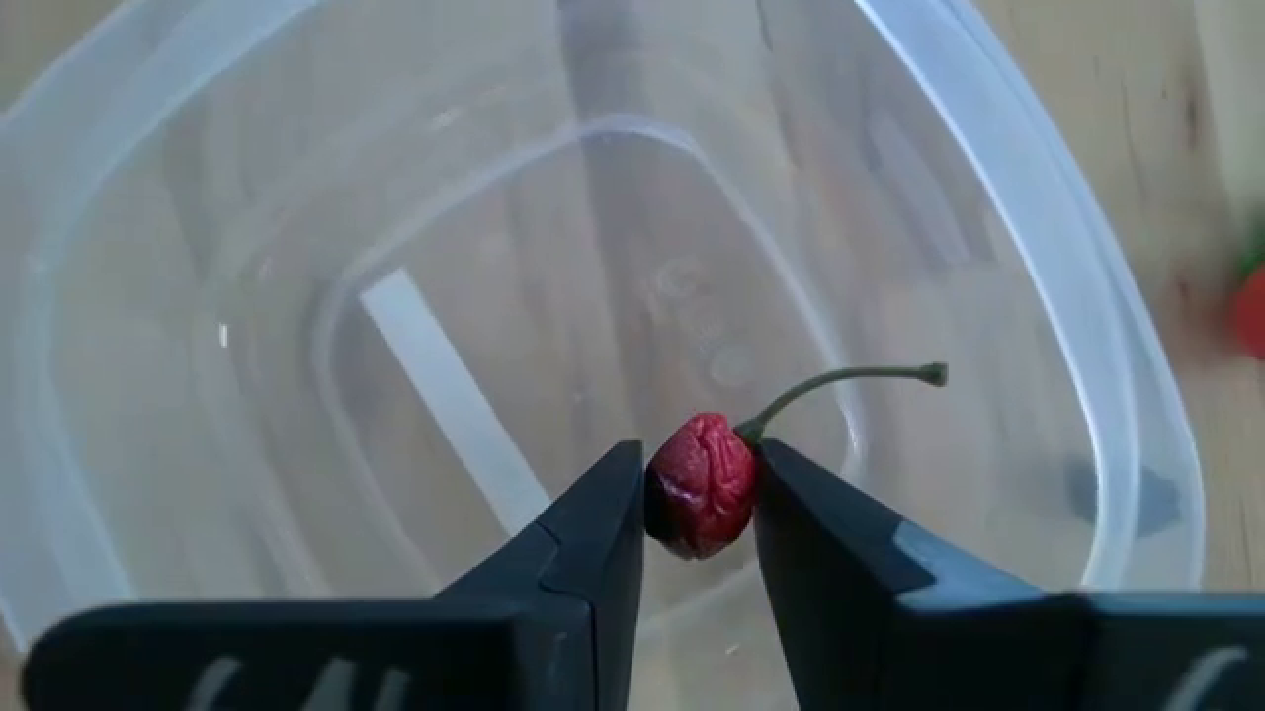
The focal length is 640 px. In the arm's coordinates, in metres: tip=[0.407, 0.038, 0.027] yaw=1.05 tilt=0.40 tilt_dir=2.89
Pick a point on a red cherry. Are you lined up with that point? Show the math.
Red cherry: at (700, 482)
Spot straight below the gripper: (709, 467)
Offset right in the image ≈ -0.001 m
Offset up in the image ≈ 0.000 m
Image right, in the arm's axes = (cos(yaw), sin(yaw)) = (cos(1.05), sin(1.05)) = (0.498, 0.867)
Image up, in the arm's axes = (-sin(yaw), cos(yaw)) = (-0.867, 0.498)
Move = offset right × image right + offset up × image up = -0.001 × (0.498, 0.867) + 0.000 × (-0.867, 0.498) = (0.000, -0.001) m
Target = tip + move = (0.407, 0.038) + (0.000, -0.001) = (0.407, 0.037) m
Length of the move = √(0.000² + (-0.001)²) = 0.001 m
Lined up (within 0.02 m)? 0.001 < 0.02, so yes
